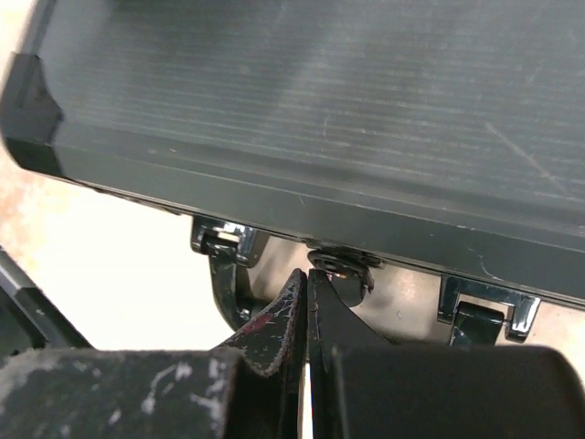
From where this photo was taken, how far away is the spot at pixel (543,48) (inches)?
4.4
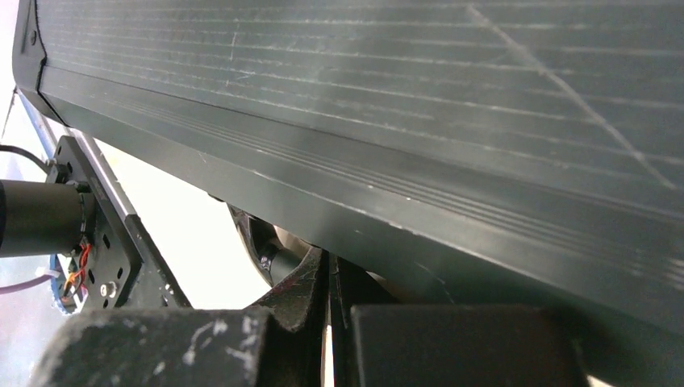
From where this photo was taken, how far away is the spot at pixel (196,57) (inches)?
3.1
